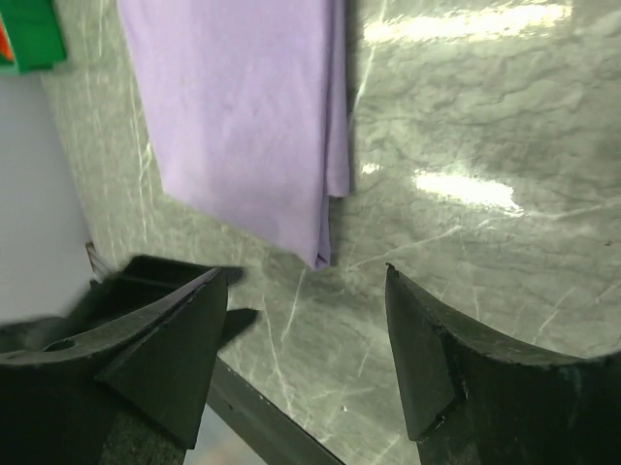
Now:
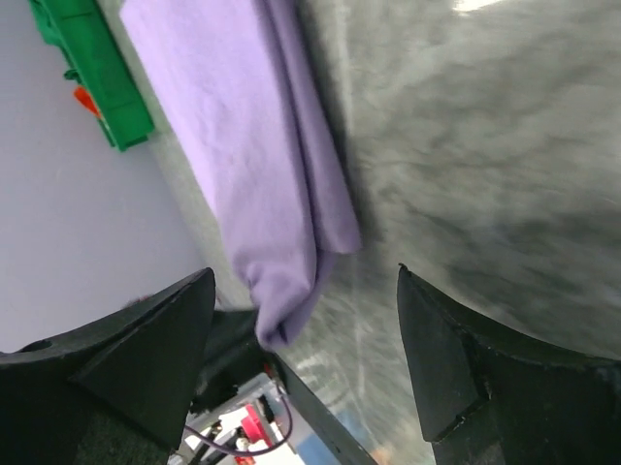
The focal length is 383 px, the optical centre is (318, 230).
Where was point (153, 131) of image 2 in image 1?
[65, 62]
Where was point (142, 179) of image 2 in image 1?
[24, 114]
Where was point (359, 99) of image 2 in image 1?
[380, 66]
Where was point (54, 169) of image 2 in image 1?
out of view
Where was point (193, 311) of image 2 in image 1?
on the gripper
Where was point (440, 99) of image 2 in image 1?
[451, 75]
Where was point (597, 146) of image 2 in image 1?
[546, 117]
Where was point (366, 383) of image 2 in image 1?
[294, 322]
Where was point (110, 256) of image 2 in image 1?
out of view
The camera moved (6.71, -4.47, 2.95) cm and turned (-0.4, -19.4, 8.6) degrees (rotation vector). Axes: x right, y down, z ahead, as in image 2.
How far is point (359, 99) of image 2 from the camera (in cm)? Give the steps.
In image 1: (380, 66)
Lens distortion: small
Corrected for the turn = (380, 66) rotated by (0.4, 19.4, -8.6) degrees = (496, 26)
Parallax in x = 496 - 359 = 137 px
Pixels from centre = 496 - 318 = 178 px
Depth = (focal length · move right - pixels from centre · move ahead) / parallax = (383 · 6.71 - 178 · 2.95) / 137 = (2569.93 - 525.1) / 137 = 2044.83 / 137 = 14.9 cm
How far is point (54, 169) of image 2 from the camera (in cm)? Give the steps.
In image 1: out of view, so can't triangulate
Depth ≈ 72.4 cm
